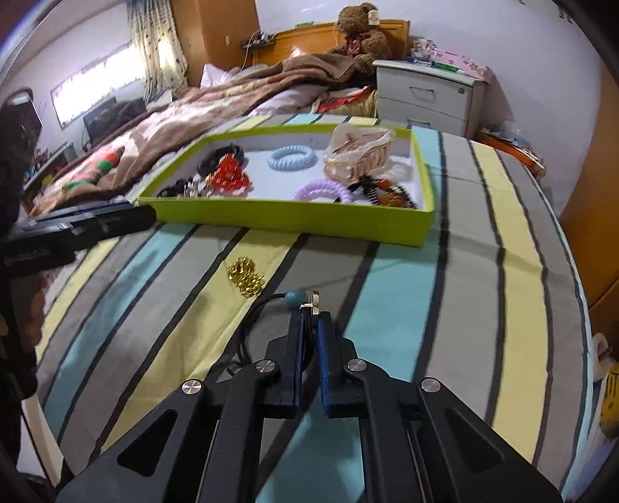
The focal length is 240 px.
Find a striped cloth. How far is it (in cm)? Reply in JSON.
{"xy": [482, 310], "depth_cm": 12.2}
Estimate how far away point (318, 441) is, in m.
0.092
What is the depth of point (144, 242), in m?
0.204
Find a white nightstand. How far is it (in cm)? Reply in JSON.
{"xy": [418, 95], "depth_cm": 65.9}
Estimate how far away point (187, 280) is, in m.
0.166
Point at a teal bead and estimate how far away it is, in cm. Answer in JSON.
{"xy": [295, 297], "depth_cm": 12.7}
